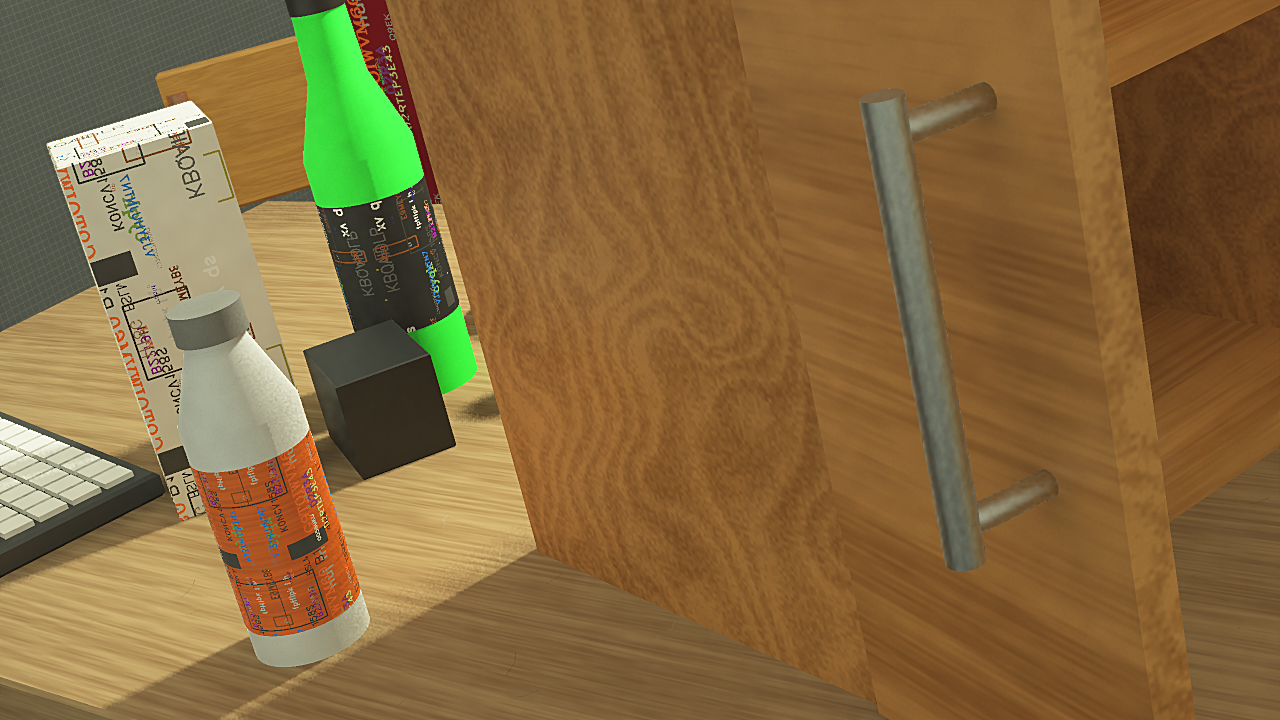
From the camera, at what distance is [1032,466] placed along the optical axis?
0.502 m

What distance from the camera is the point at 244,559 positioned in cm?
75.6

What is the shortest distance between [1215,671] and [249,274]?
505 mm

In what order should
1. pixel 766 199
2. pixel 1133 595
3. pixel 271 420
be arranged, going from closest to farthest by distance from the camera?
pixel 1133 595 < pixel 766 199 < pixel 271 420

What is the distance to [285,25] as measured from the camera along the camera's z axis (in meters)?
4.830

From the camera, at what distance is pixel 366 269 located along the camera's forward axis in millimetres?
993

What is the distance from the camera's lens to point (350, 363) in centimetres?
94.4

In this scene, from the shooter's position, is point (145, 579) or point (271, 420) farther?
point (145, 579)

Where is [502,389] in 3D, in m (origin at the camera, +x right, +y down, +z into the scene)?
(-0.058, 0.012, 0.785)

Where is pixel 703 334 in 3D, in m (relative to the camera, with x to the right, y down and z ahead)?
(0.022, -0.009, 0.646)

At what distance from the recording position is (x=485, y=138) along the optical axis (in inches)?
28.01

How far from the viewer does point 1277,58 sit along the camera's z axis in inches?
30.28

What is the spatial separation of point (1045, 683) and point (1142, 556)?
0.073 metres

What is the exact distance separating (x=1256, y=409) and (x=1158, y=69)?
16.2 cm

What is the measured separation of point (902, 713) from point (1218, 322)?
310 mm

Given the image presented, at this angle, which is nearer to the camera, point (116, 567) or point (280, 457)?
point (280, 457)

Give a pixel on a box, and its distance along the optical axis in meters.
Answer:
(380,398), 0.928 meters

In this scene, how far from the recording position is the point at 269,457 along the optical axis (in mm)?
742
